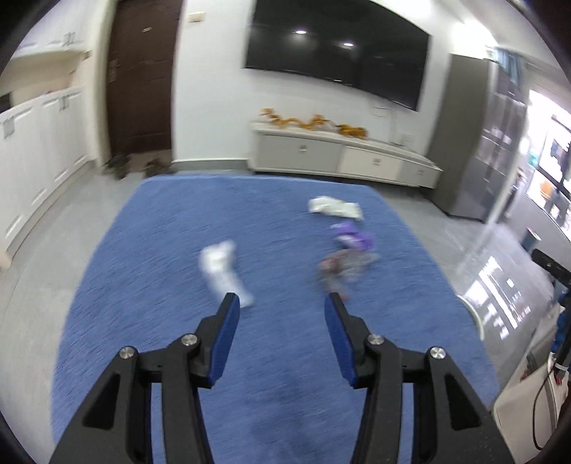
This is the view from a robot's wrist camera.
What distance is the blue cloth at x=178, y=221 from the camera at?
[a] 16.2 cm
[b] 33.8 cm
b
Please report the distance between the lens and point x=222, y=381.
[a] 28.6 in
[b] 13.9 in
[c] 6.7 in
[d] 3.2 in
c
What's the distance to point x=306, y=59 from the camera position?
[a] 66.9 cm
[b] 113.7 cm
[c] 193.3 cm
b
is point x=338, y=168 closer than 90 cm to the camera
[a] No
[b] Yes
a
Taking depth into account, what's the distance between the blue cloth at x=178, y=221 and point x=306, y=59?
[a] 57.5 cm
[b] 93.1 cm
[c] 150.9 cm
c
